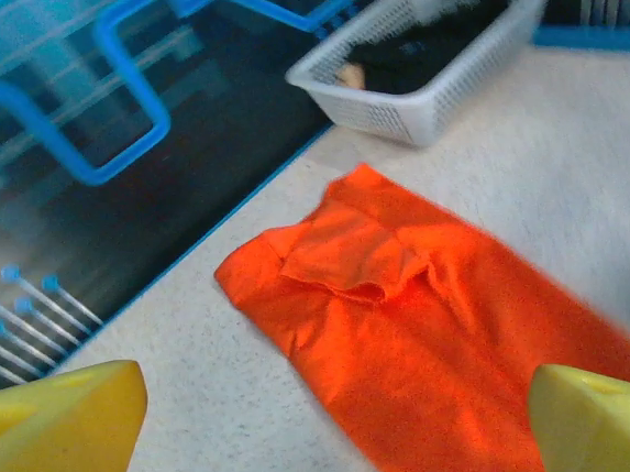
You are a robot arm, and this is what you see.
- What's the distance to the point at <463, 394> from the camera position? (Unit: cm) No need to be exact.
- approximately 34 cm
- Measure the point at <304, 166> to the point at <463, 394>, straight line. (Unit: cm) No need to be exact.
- approximately 41 cm
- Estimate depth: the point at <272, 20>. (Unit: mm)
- approximately 606 mm
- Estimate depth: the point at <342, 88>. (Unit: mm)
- approximately 556 mm
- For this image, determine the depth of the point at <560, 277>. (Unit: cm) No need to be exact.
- approximately 39 cm
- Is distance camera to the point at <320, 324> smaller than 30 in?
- yes
